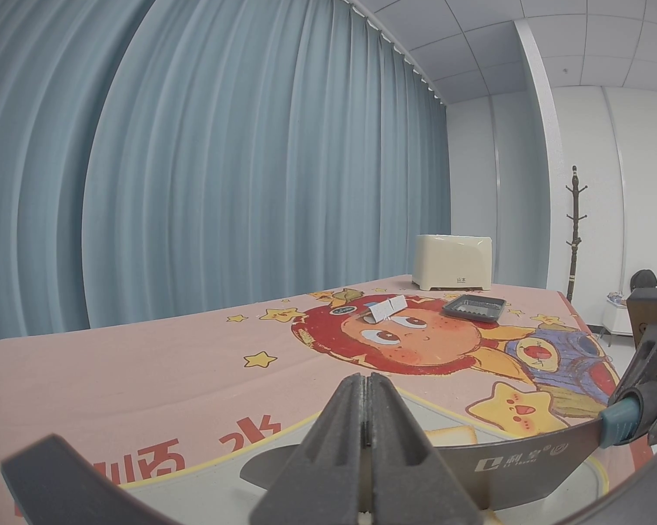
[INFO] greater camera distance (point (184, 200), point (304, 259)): point (304, 259)
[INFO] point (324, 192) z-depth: 47.7 inches
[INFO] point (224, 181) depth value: 34.5 inches
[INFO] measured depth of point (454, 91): 86.6 inches
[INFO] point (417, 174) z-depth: 76.7 inches
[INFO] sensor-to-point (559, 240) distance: 40.2 inches
